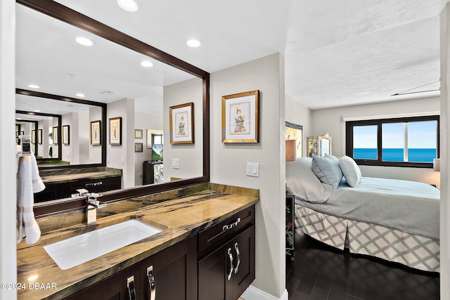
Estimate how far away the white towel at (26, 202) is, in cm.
67.9
